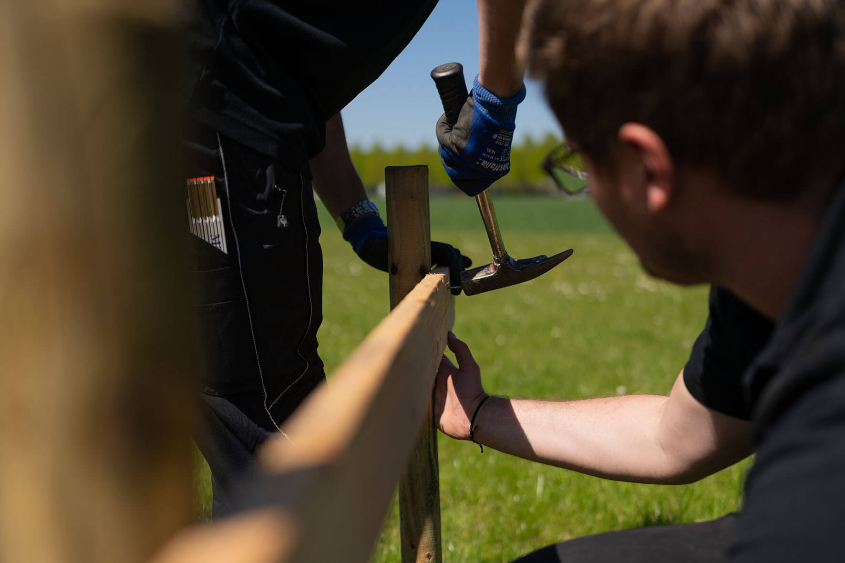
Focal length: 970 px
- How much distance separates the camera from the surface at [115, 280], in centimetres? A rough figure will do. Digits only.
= 82
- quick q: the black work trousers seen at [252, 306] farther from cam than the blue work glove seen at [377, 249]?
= no
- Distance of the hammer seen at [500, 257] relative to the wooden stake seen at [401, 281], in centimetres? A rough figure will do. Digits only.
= 23
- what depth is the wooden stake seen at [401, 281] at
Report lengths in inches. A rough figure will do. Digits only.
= 64
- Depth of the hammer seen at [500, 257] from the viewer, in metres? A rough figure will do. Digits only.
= 1.76
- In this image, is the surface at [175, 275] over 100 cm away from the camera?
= no
